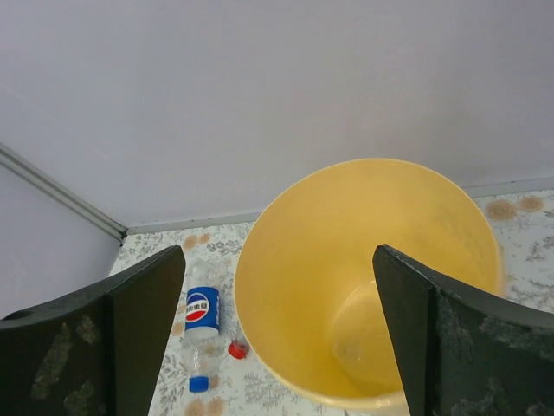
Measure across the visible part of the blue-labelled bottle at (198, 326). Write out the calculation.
Actual span ≈ 5.7 cm
Endpoints: (186, 326), (219, 326)
Span in pixels = 219 - 186 = 33 px
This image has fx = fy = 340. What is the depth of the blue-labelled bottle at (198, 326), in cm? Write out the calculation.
Distance = focal length * actual span / span in pixels = 340 * 5.7 / 33 = 58.7 cm
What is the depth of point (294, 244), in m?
0.412
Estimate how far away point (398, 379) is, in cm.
43.9
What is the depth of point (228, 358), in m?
0.571
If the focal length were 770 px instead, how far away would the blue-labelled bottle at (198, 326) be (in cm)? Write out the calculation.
Distance = focal length * actual span / span in pixels = 770 * 5.7 / 33 = 133.0 cm
